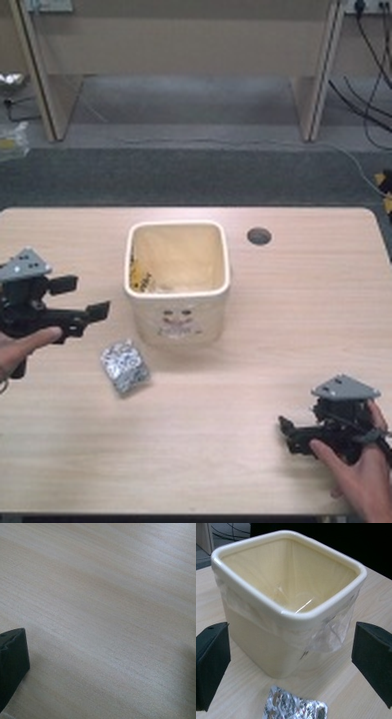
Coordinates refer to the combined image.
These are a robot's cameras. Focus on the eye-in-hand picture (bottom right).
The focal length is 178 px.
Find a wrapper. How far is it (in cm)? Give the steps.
Pixel: (295, 708)
Edge pixels: (266, 702), (323, 702)
Apparent span = 323 - 266 = 57 px
True span ~ 7.8 cm
Distance from the camera = focal length * true span / apparent span = 178 * 7.8 / 57 = 24.4 cm
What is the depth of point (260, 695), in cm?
25.5
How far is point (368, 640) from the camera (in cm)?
8.6
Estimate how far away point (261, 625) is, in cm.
19.4
